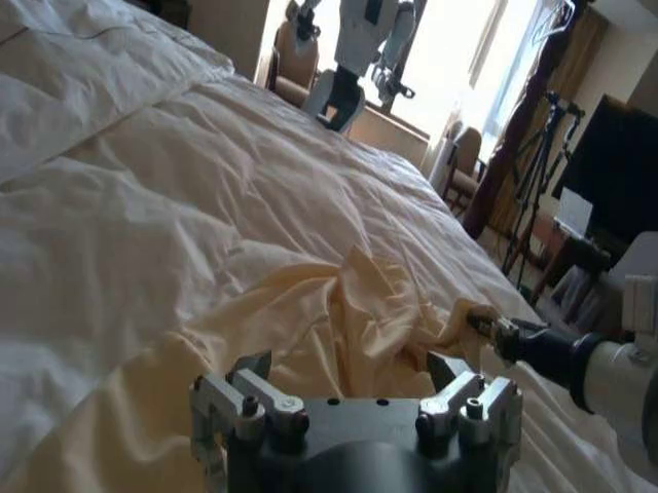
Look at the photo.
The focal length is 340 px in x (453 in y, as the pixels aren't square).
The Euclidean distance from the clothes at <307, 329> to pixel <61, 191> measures 35.8 cm.
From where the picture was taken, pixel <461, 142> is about 370.0 cm away.
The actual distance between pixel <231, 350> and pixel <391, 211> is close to 69.1 cm.
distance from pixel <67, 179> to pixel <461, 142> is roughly 378.4 cm
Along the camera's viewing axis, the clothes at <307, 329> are 38.2 cm out.
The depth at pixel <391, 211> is 97.2 cm.
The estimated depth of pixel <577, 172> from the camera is 383.0 cm.
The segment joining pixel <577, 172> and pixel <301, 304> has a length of 448.8 cm.
